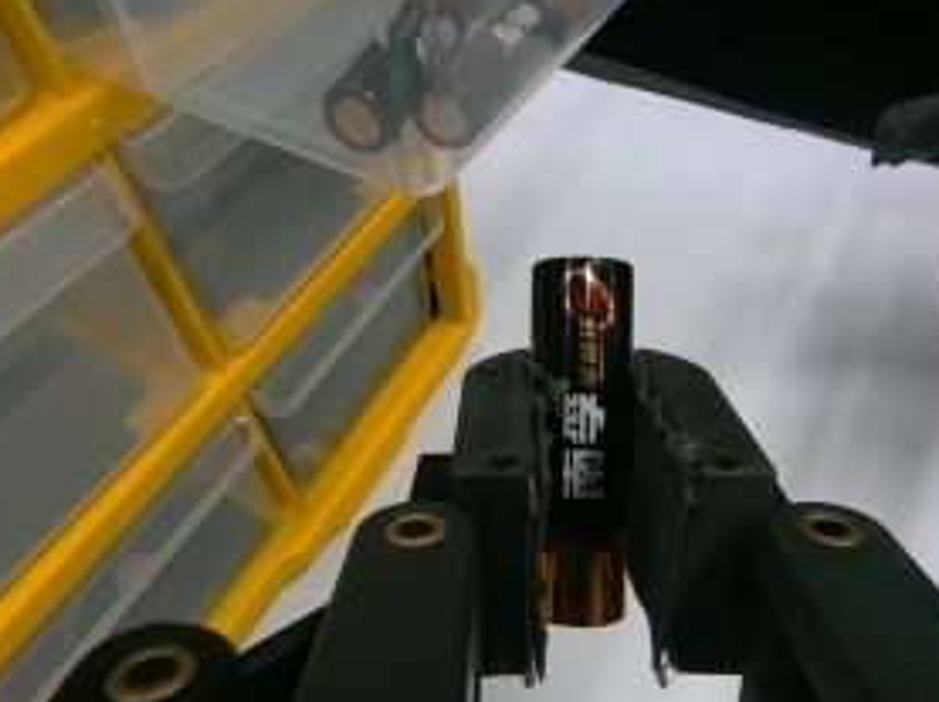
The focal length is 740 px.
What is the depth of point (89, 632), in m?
0.207
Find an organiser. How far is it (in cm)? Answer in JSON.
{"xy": [374, 76], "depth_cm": 11.9}
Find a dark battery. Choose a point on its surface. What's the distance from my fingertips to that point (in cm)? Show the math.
Where the fingertips would meet: pixel (574, 439), depth ≈ 11.4 cm
Dark battery: pixel (577, 283), depth ≈ 8.9 cm
Forward = object depth - fingertip depth = 8.9 - 11.4 = -2.5 cm
Right of the fingertips ≈ -0.2 cm
Down from the fingertips ≈ -2.1 cm
Total distance = sqrt(forward^2 + right^2 + down^2) = sqrt((-2.5)^2 + (-0.2)^2 + (-2.1)^2) = 3.3 cm
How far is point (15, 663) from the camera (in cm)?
19.3
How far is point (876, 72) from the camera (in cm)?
121.1
